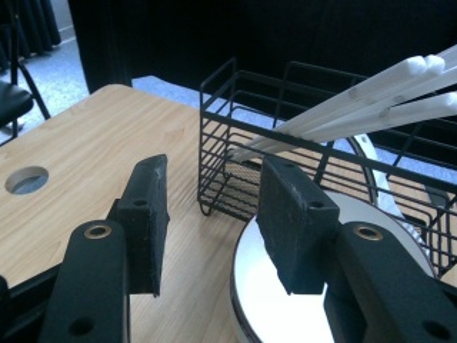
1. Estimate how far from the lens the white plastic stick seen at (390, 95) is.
13.7 cm
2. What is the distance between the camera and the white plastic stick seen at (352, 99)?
14.8 cm
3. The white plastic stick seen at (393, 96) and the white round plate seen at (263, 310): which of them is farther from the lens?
the white round plate
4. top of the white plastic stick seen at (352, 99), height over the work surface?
20.9 cm
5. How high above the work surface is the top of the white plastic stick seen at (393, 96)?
21.1 cm
